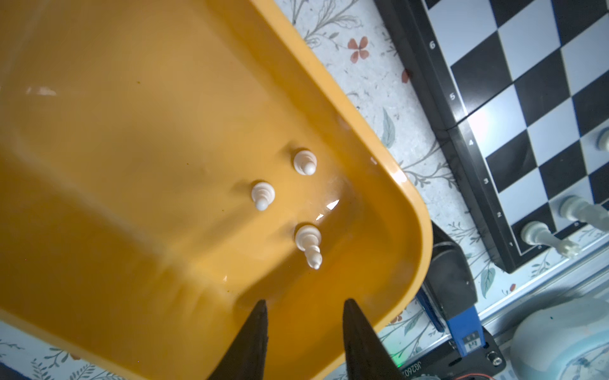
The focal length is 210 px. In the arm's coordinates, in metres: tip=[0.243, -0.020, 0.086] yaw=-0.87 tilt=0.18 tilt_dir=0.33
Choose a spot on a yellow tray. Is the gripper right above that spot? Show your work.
Yellow tray: pixel (163, 103)
Where the gripper would land: (296, 234)
Gap right in the image ~ -0.079 m
Gap up in the image ~ 0.086 m
Image right, in the arm's axes = (cos(yaw), sin(yaw)) = (cos(-0.87), sin(-0.87)) = (0.645, -0.764)
Image up, in the arm's axes = (-sin(yaw), cos(yaw)) = (0.764, 0.645)
Move = gap right * image right + gap up * image up = -0.079 * (0.645, -0.764) + 0.086 * (0.764, 0.645) = (0.015, 0.116) m
Target = tip + move = (0.243, -0.020) + (0.015, 0.116) = (0.258, 0.096) m
Length of the move = sqrt(0.015**2 + 0.116**2) = 0.117 m
Lined up (within 0.02 m)? 0.117 >= 0.02, so no
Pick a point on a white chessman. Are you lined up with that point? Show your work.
White chessman: pixel (536, 234)
Where the gripper would land: (296, 234)
Gap right in the image ~ 0.182 m
Gap up in the image ~ 0.000 m
Image right, in the arm's axes = (cos(yaw), sin(yaw)) = (cos(-0.87), sin(-0.87)) = (0.645, -0.764)
Image up, in the arm's axes = (-sin(yaw), cos(yaw)) = (0.764, 0.645)
Move = gap right * image right + gap up * image up = 0.182 * (0.645, -0.764) + 0.000 * (0.764, 0.645) = (0.117, -0.139) m
Target = tip + move = (0.243, -0.020) + (0.117, -0.139) = (0.360, -0.159) m
Length of the move = sqrt(0.117**2 + (-0.139)**2) = 0.182 m
Lined up (within 0.02 m)? 0.182 >= 0.02, so no
